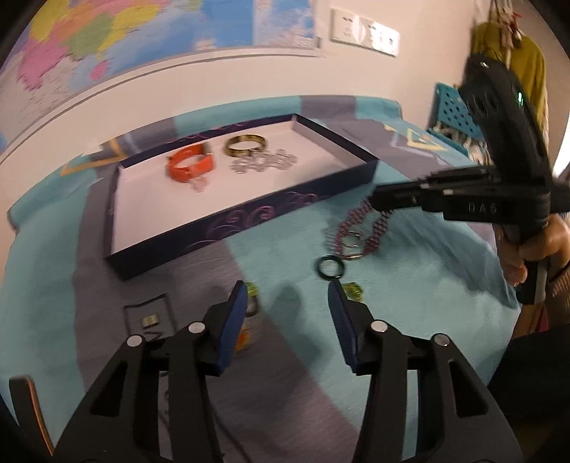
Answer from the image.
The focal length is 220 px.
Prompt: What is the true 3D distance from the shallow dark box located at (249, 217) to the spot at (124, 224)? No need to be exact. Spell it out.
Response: Fourteen centimetres.

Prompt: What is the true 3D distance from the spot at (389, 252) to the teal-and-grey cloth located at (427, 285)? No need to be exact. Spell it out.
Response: Five centimetres.

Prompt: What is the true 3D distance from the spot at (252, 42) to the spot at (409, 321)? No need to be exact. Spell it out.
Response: Forty-six centimetres.

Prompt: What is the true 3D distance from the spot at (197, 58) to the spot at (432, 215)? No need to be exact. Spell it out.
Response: Forty-two centimetres.

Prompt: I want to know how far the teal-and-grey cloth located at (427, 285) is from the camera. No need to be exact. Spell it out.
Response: Sixteen centimetres.

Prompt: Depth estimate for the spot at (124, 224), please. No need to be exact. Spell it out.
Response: Eighteen centimetres.

